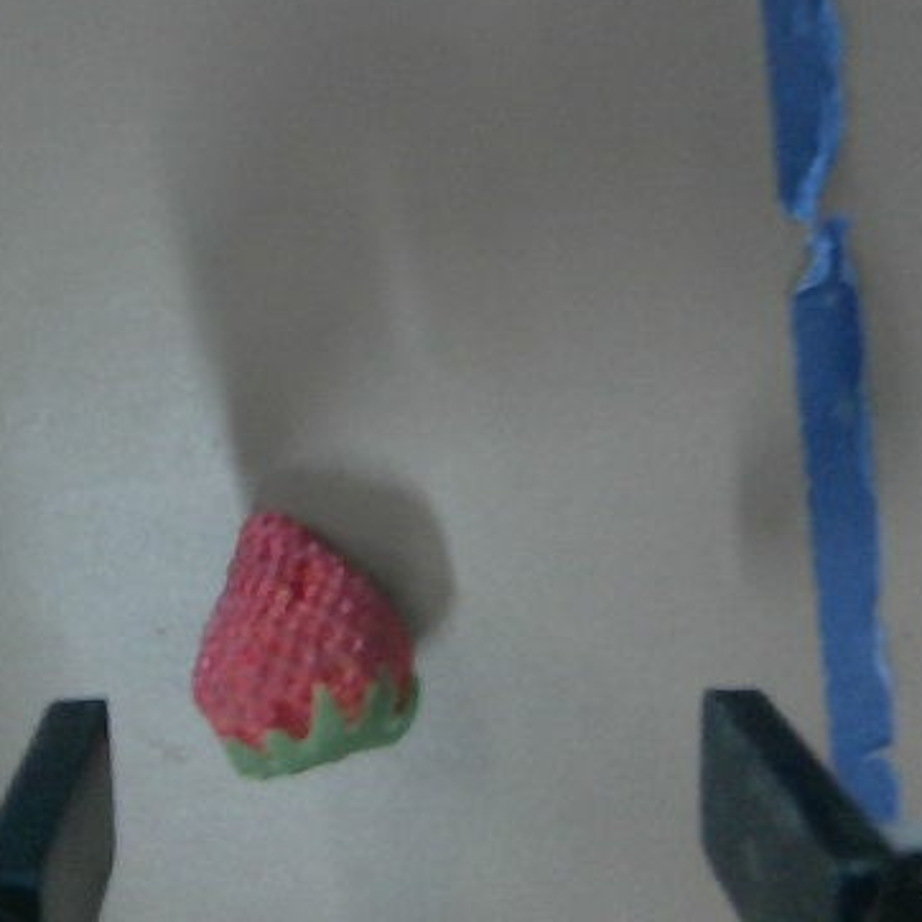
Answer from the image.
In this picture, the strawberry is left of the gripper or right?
left

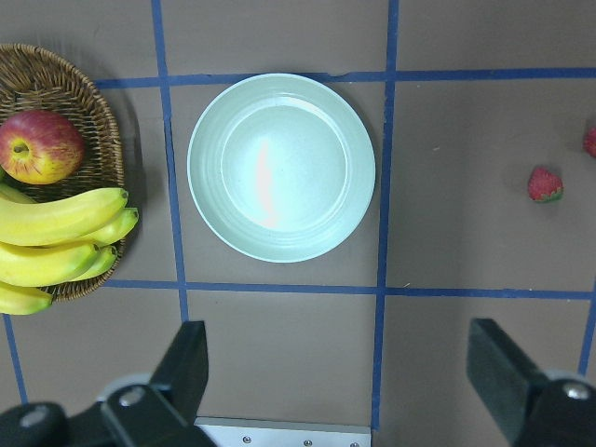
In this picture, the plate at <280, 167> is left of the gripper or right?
left

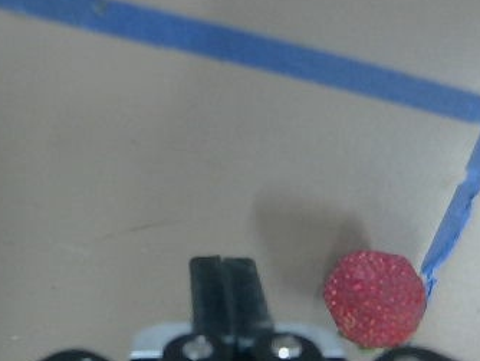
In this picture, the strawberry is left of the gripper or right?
right

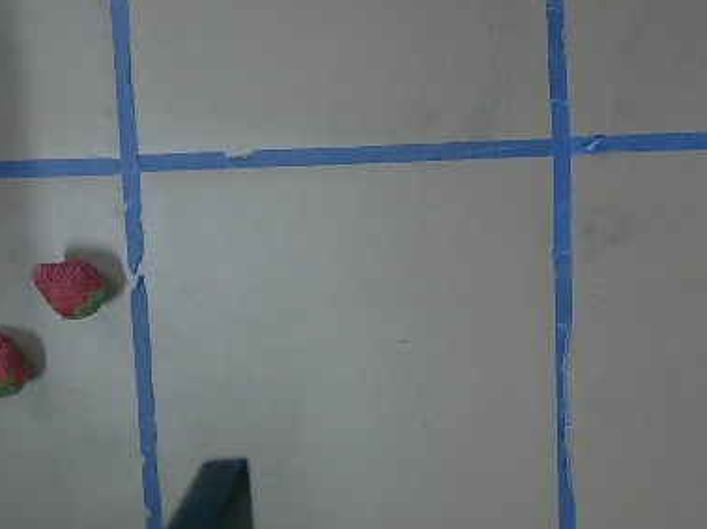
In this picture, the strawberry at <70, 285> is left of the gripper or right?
left

